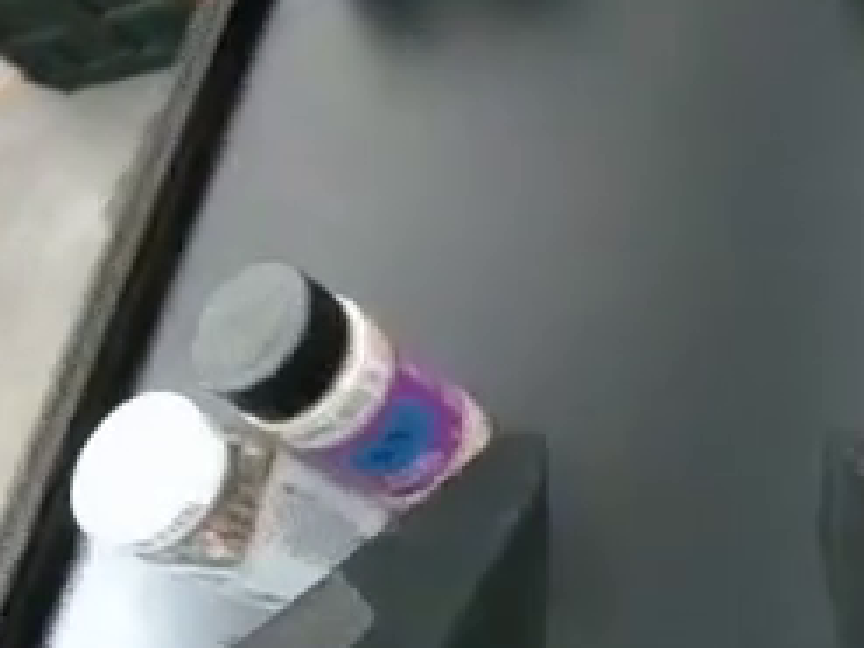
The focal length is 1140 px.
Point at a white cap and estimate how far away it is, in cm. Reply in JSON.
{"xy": [148, 464], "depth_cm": 31.9}
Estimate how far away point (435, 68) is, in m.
0.512
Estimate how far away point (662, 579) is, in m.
0.350
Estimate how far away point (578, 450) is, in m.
0.384
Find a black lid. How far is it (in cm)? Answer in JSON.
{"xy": [274, 320], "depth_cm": 32.1}
